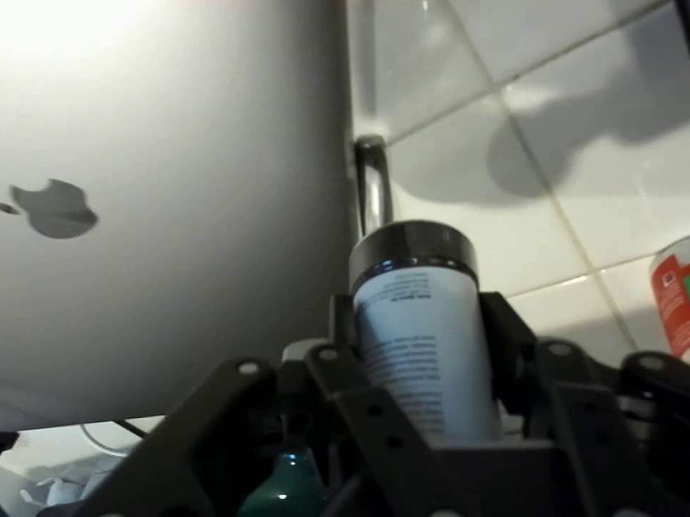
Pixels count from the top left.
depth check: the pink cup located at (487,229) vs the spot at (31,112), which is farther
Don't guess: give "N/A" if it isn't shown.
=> N/A
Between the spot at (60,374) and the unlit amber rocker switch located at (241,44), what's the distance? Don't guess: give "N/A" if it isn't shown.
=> N/A
Determine the distance from the spot at (49,383) to the worktop located at (506,251). Don't guess: give "N/A" if it isn't shown.
=> About 0.270 meters, straight-line.
Okay, the spot at (282,52) versus the spot at (259,327): which one's closer to the camera?
=> The spot at (282,52) is nearer.
How far into the scene is the spot at (224,319), counting from the camera?
=> I'd say 0.286 meters.
